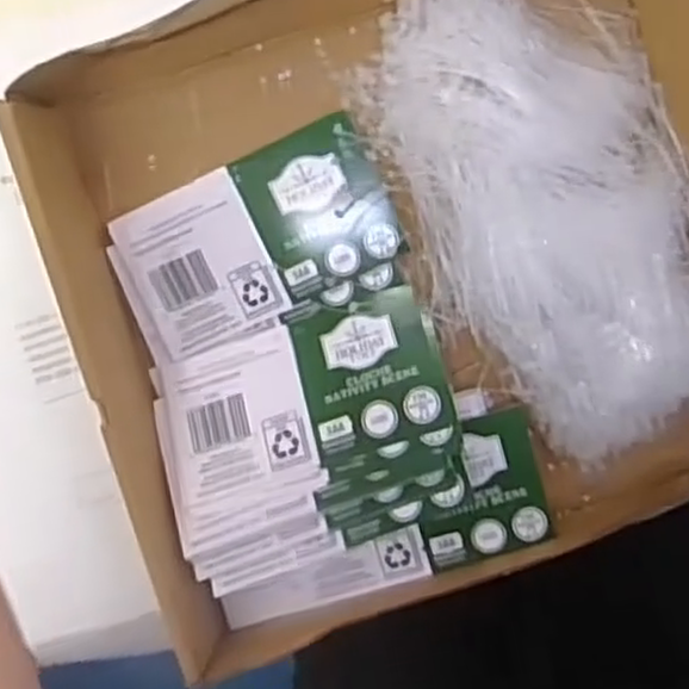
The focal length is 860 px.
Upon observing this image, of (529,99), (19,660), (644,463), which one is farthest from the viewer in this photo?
(644,463)

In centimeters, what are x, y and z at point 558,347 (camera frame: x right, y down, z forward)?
(10.0, 0.1, 39.2)

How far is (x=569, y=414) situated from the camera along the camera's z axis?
1.328ft

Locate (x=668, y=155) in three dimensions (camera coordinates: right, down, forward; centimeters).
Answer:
(15.2, -8.9, 38.5)

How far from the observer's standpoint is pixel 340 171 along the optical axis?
40.3 centimetres

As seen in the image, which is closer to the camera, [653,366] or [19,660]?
[19,660]

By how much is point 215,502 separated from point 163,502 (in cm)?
2.3

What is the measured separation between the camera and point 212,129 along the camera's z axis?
1.350 feet

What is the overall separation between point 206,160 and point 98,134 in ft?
0.168

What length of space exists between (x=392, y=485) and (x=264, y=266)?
12.0 centimetres

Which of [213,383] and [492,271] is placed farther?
[213,383]

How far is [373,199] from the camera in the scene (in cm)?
40.4

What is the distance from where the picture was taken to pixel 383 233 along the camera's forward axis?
406 mm

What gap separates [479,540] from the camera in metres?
0.418

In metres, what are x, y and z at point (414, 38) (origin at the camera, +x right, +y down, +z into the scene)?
(0.032, -0.139, 0.379)

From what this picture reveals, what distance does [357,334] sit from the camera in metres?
0.411

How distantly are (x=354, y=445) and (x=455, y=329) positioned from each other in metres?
0.072

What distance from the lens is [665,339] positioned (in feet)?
1.268

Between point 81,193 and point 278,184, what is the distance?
0.297 ft

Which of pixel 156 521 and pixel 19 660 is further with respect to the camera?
pixel 156 521

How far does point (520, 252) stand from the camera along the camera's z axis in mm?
378

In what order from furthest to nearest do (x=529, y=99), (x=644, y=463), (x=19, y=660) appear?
(x=644, y=463)
(x=529, y=99)
(x=19, y=660)

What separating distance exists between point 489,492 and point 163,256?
192mm
